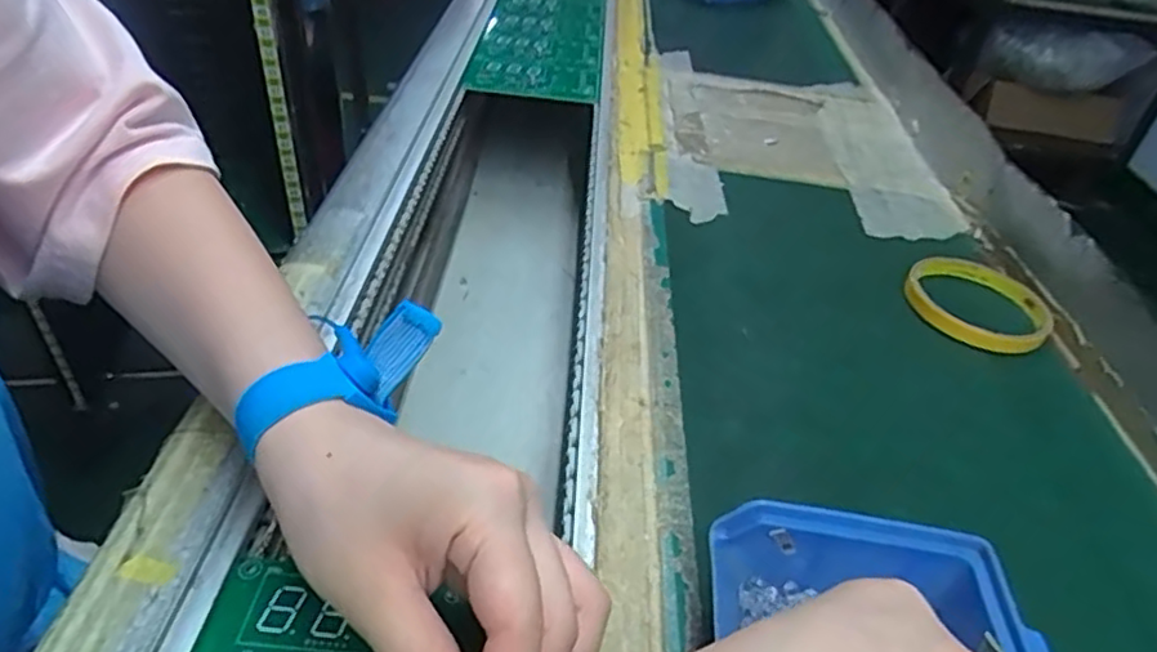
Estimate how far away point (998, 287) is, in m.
0.454
